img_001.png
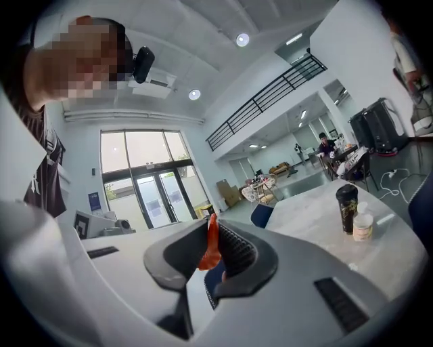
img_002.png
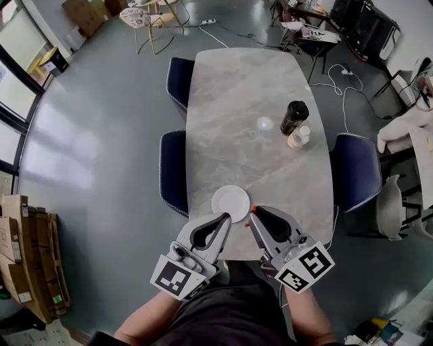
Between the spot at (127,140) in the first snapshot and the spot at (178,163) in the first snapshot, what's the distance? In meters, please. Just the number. 2.23
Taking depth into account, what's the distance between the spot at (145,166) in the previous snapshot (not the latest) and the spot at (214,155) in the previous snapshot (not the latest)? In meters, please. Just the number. 3.32
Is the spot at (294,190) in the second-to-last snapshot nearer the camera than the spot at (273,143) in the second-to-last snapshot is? Yes
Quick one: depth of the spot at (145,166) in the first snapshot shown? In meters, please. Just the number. 3.14
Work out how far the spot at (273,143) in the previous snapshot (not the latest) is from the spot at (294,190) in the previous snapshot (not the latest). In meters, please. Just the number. 5.65
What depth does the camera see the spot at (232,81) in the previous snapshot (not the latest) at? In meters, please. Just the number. 3.87
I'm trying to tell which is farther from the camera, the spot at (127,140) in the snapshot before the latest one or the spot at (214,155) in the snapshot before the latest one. spot at (214,155) in the snapshot before the latest one
